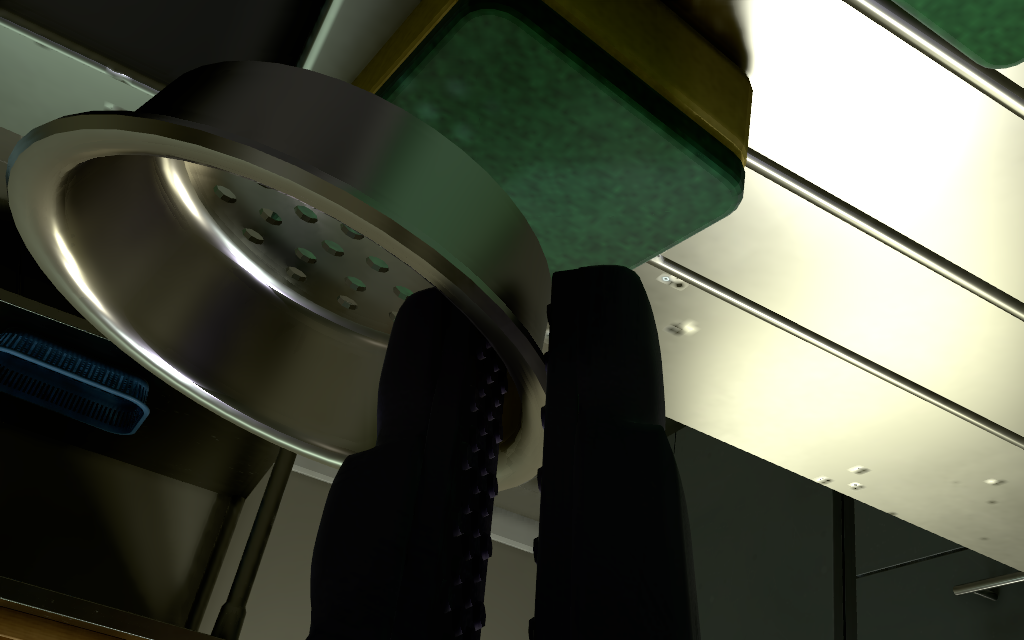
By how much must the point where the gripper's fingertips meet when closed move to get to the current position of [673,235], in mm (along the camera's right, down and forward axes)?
(26, -17, 64)

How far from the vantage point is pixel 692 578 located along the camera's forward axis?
8.3cm

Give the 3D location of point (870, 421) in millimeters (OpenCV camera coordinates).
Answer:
(116, 33, 295)

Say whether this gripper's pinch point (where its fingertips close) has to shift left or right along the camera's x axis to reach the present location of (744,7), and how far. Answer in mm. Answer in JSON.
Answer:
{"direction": "right", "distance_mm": 39}

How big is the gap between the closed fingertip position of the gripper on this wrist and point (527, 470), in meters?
0.02

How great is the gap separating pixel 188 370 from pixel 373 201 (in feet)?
0.24

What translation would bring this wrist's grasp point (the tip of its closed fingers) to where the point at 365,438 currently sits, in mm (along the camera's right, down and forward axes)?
(-30, 20, 33)

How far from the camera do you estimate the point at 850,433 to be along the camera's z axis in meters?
0.30

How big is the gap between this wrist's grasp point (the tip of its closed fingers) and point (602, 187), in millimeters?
63

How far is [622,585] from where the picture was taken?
7.8 centimetres

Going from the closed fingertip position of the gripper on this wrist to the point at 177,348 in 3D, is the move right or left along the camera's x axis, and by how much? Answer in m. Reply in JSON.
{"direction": "left", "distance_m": 0.060}

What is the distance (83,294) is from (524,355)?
0.07 m

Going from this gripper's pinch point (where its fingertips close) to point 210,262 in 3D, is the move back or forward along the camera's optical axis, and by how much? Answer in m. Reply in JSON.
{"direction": "forward", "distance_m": 0.032}

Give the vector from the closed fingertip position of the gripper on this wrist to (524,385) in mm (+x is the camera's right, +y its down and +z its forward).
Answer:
(-5, 8, -12)

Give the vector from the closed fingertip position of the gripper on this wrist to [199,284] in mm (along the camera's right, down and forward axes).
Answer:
(-57, -6, 31)

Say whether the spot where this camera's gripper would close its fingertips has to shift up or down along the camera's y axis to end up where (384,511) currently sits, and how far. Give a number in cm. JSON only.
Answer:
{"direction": "down", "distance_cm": 1.9}

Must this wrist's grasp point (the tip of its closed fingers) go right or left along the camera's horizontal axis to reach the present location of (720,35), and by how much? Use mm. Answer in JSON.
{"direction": "right", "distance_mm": 36}

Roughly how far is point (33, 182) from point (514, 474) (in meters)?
0.07

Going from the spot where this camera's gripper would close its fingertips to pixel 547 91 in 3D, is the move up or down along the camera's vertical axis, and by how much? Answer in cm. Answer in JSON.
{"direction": "up", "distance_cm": 3.9}

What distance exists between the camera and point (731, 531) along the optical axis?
1.58m
